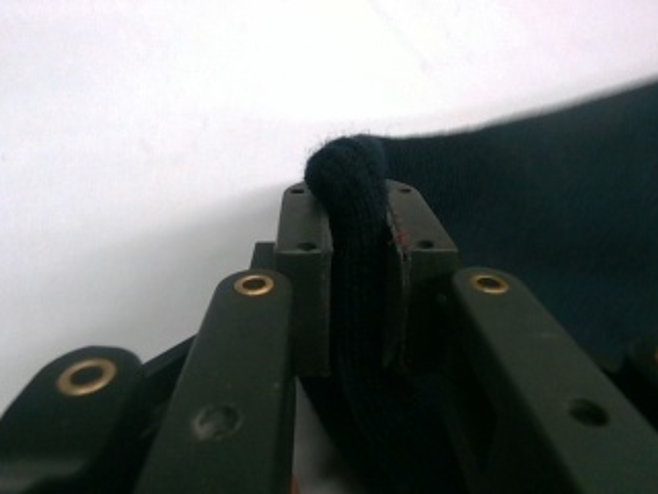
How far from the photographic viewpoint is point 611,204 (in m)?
0.163

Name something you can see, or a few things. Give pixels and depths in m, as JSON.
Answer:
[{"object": "knit", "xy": [354, 194], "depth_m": 0.100}]

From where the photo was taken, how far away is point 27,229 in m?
0.113

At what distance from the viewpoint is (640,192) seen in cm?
17.0

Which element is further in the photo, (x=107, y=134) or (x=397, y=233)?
(x=107, y=134)

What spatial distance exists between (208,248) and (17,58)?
0.297ft

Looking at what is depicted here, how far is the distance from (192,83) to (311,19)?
0.072 metres

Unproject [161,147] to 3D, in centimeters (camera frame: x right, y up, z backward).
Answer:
(-5.3, 3.1, -13.8)

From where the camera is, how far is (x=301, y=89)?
0.559 feet

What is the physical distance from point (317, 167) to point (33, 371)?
79 mm

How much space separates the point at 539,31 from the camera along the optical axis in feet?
0.831

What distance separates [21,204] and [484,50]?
21.3cm

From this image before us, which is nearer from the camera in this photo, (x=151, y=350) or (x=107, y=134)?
(x=151, y=350)

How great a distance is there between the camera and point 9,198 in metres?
0.115

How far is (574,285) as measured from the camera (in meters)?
0.137

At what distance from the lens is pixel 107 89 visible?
0.470 feet

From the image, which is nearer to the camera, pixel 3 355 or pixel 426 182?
pixel 3 355

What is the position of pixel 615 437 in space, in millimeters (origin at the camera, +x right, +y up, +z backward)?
(32, -21, -49)
